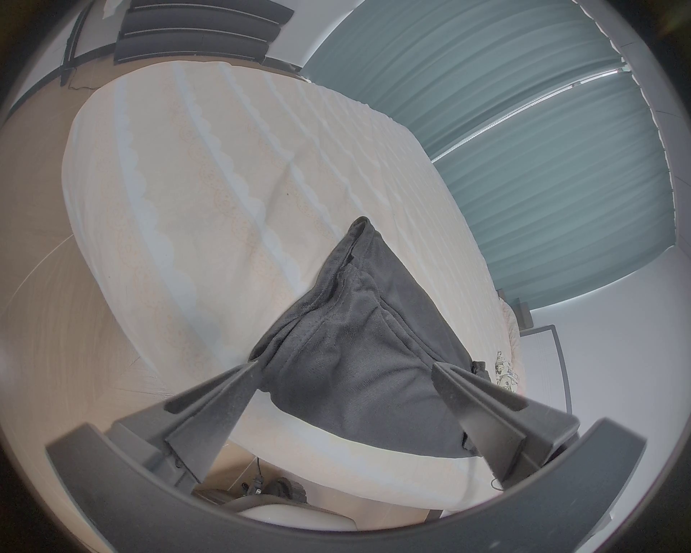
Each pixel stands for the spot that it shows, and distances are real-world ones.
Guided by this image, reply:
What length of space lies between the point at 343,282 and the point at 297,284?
41mm

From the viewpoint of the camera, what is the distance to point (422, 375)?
21.2cm

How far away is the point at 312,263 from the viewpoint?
6.70 inches

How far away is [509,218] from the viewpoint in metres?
1.222

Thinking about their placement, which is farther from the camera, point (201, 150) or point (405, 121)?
point (405, 121)

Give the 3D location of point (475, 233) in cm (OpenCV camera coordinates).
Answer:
(118.4, -38.9, 146.4)

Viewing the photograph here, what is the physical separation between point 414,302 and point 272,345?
192mm

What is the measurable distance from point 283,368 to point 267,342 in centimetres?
2.0

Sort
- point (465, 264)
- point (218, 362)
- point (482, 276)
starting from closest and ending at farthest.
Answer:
point (218, 362), point (465, 264), point (482, 276)

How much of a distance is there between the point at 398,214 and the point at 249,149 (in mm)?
272

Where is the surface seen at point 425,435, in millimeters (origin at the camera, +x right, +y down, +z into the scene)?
(101, 200, 179)

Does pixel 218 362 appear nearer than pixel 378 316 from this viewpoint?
Yes

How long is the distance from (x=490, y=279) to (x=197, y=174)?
161.6cm

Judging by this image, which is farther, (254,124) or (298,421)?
(254,124)

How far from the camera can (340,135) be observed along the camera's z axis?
307mm

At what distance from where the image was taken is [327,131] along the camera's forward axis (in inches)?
11.01

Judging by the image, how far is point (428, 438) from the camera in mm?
180

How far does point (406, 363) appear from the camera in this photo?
200mm

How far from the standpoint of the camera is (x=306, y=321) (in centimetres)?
13.5

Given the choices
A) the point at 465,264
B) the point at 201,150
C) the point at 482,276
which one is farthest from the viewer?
the point at 482,276

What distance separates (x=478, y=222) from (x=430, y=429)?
174.5cm

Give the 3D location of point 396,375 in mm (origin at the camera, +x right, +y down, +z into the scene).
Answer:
(56, 108, 185)

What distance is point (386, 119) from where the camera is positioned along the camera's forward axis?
663 millimetres
